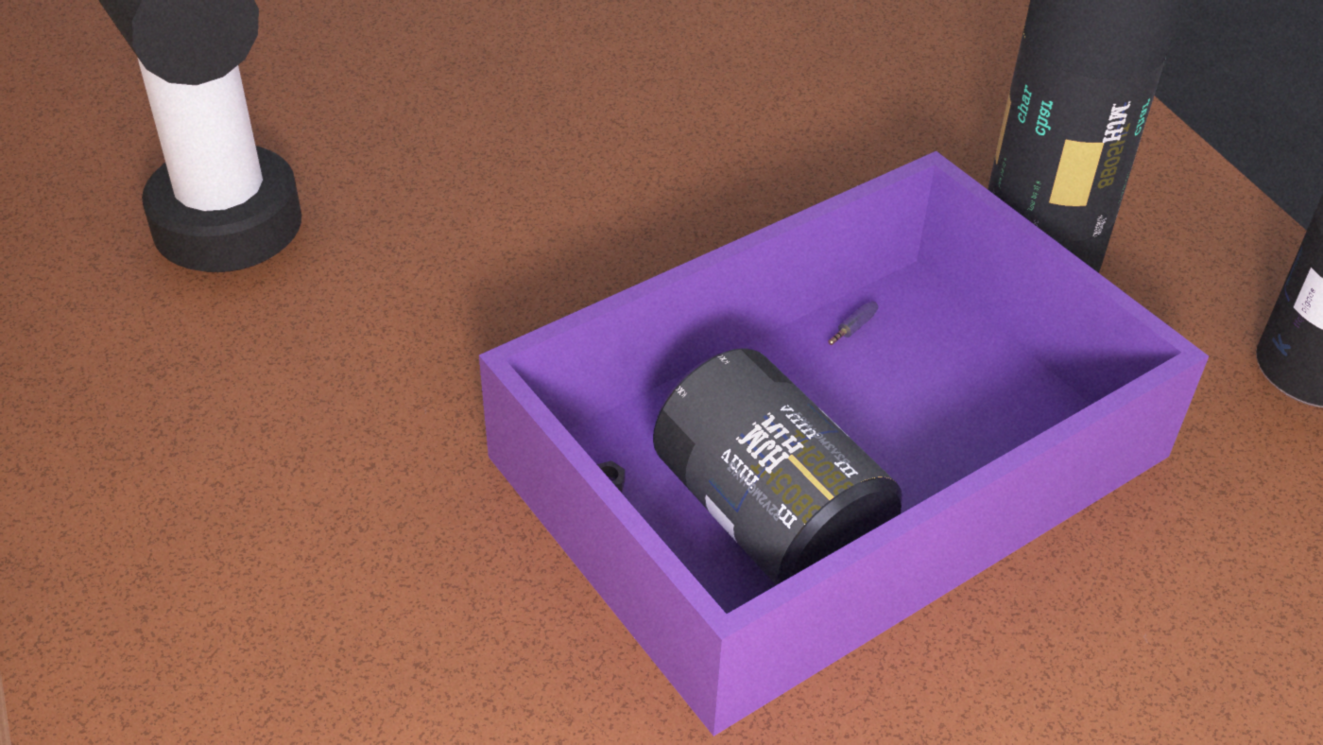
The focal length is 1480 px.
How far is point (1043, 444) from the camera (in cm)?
69.1
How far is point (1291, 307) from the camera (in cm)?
79.3
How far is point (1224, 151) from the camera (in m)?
1.997
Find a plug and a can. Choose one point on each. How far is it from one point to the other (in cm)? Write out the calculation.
Plug: pixel (855, 321), depth ≈ 84.0 cm
Can: pixel (770, 463), depth ≈ 68.3 cm
Gap across the image ≈ 9.2 cm
Depth gap = 84.0 − 68.3 = 15.7 cm
Straight-line distance = √(gap across the image² + depth gap²) = √(9.2² + 15.7²) = 18.2 cm
